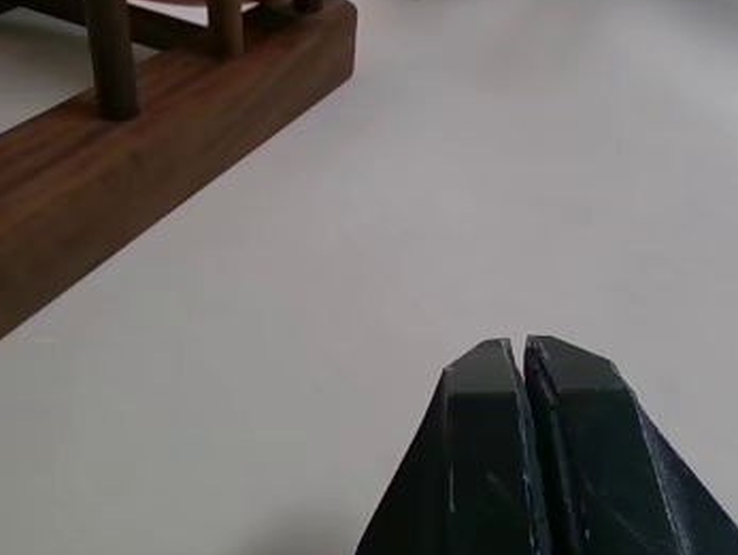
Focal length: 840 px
Q: Depth estimate for pixel (243, 400), please.
(A) 0.050 meters (B) 0.155 meters (C) 0.106 meters (D) 0.073 meters
A: B
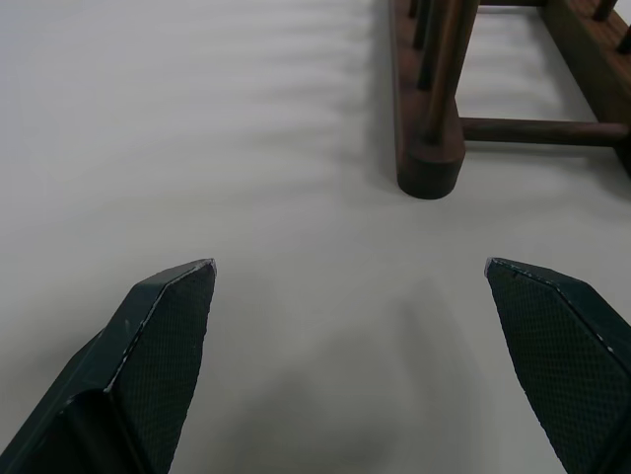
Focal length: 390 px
Q: Depth estimate for pixel (453, 14), please.
(A) 0.116 meters (B) 0.208 meters
A: A
